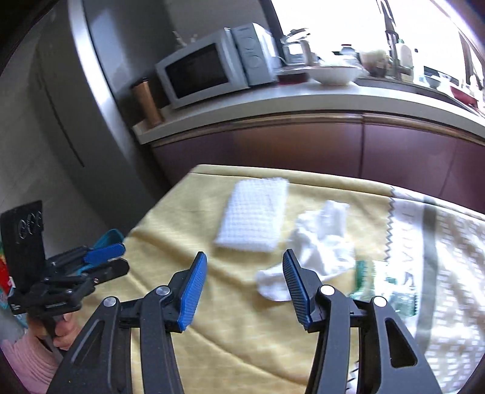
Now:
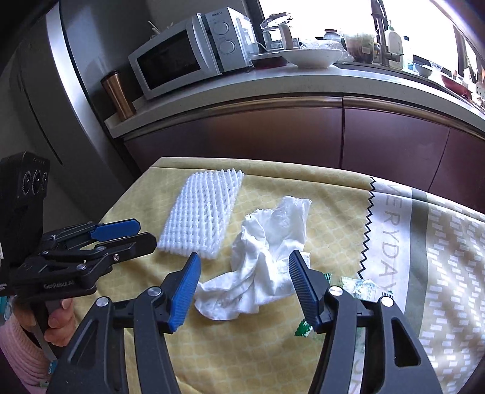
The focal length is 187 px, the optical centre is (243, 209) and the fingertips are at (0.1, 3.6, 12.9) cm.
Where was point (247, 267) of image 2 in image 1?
[304, 255]
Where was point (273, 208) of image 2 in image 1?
[319, 210]
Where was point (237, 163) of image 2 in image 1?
[280, 173]
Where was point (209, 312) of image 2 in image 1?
[273, 295]
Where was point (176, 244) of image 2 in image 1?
[235, 239]
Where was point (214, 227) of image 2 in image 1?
[270, 225]
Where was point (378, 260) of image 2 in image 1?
[399, 250]
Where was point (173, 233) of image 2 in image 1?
[231, 230]
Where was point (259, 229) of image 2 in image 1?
[311, 226]
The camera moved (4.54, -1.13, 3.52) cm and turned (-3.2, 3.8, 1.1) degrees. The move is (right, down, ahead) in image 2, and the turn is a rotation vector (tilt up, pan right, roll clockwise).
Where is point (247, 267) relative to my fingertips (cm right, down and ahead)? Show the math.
In image 1: (304, 255)
Lens distortion: too large to triangulate
Estimated depth: about 13.6 cm
Right of the camera = (x - centre x) * depth / focal length = (247 - 243) * 13.6 / 187 = 0.3 cm
Down from the camera = (y - centre y) * depth / focal length = (267 - 209) * 13.6 / 187 = 4.2 cm
From the fingertips = (right, down, depth) - fingertips = (0.3, 4.2, 13.6) - (0.1, 3.6, 12.9) = (0.2, 0.6, 0.7) cm
Between the fingers? yes
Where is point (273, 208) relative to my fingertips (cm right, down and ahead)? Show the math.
In image 1: (319, 210)
Lens distortion: too large to triangulate
Estimated depth: about 19.4 cm
Right of the camera = (x - centre x) * depth / focal length = (273 - 243) * 19.4 / 187 = 3.1 cm
Down from the camera = (y - centre y) * depth / focal length = (208 - 209) * 19.4 / 187 = -0.1 cm
From the fingertips = (right, down, depth) - fingertips = (3.1, -0.1, 19.4) - (0.1, 3.6, 12.9) = (3.0, -3.7, 6.5) cm
Between the fingers? no
